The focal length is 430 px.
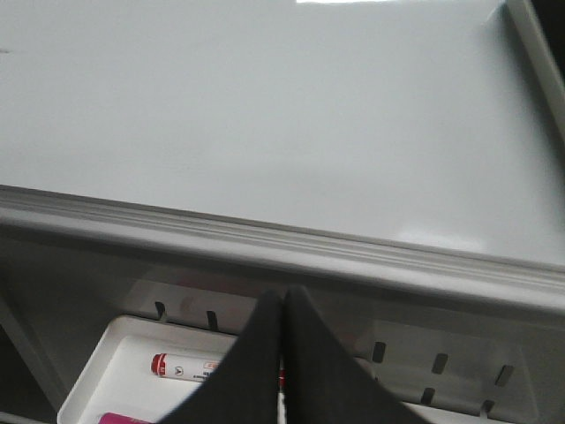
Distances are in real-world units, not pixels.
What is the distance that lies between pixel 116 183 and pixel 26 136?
0.207 feet

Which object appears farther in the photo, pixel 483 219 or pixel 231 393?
pixel 483 219

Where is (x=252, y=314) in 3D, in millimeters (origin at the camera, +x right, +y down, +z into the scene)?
(-7, 25, 97)

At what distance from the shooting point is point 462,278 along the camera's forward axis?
0.601 feet

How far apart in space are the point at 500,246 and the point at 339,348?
13.4cm

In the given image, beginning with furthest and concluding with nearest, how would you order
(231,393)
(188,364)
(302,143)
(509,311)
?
(188,364), (302,143), (509,311), (231,393)

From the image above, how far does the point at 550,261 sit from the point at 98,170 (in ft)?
0.70

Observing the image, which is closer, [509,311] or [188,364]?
[509,311]

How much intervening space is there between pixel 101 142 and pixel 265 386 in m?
0.19

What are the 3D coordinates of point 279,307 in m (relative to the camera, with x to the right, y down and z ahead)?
(-0.002, 0.024, 0.100)

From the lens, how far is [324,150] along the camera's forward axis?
0.22 m

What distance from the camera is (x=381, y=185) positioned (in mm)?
205

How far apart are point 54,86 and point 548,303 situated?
271 mm

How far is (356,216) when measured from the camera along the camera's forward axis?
0.656ft

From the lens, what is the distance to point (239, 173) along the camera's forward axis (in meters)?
0.21

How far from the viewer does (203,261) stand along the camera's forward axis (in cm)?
20.3

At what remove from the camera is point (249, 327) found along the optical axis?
0.09m

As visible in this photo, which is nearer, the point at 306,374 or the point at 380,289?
the point at 306,374

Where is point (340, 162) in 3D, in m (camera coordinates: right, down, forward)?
(0.026, -0.019, 0.210)

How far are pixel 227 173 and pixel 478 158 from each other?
0.12m

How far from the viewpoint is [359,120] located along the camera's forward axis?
22.8cm

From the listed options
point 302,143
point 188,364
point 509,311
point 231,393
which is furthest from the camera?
point 188,364

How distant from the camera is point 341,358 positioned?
0.259 ft
